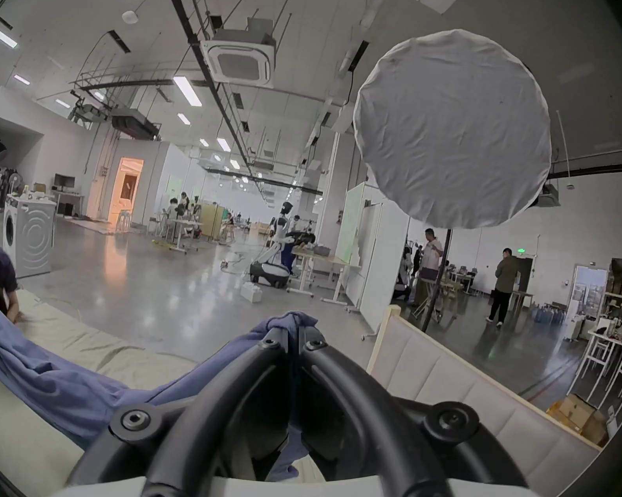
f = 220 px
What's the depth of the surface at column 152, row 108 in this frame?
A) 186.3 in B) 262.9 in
A
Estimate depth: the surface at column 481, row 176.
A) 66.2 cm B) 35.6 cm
A
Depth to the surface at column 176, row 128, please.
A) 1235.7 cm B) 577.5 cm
B
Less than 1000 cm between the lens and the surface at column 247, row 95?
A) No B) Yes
B
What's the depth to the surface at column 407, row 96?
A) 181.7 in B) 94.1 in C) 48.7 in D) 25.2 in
D
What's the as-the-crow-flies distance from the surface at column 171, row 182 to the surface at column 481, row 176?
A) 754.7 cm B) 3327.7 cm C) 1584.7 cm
A
